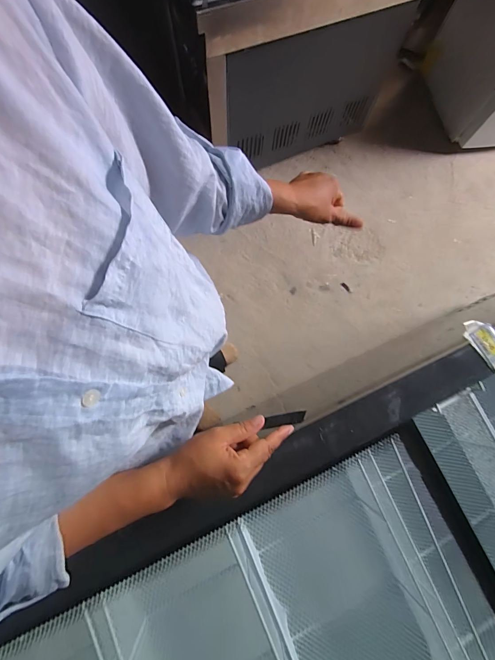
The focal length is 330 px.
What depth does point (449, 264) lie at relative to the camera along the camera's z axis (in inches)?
54.94

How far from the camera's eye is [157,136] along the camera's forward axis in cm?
28.7

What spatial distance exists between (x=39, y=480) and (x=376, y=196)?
62.35 inches

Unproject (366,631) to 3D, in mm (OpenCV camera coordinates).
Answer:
(297, 740, 861)

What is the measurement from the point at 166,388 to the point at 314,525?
1.031 meters

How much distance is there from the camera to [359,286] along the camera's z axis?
4.514ft

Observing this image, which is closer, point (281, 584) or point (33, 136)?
point (33, 136)

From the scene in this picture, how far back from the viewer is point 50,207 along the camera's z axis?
0.555ft

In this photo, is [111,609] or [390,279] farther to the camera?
[390,279]

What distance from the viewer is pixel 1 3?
0.424ft

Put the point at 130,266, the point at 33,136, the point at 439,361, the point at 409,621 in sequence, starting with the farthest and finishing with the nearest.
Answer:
the point at 409,621 → the point at 439,361 → the point at 130,266 → the point at 33,136

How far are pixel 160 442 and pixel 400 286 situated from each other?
1.281 meters

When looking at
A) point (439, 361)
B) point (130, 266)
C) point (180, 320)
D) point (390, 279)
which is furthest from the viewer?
point (390, 279)

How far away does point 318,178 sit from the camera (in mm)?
459

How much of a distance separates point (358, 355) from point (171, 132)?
1.161 meters

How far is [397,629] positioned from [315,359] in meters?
0.770

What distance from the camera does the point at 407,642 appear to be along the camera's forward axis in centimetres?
79.5

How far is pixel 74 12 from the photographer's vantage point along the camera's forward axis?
19.0 centimetres

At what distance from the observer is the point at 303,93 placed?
1145 mm

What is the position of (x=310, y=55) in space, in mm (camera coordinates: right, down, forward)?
(210, -904, 1009)

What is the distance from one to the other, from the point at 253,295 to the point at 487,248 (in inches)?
41.85

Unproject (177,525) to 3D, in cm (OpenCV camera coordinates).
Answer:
(-8.9, 25.1, 44.6)

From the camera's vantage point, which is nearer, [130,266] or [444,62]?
[130,266]
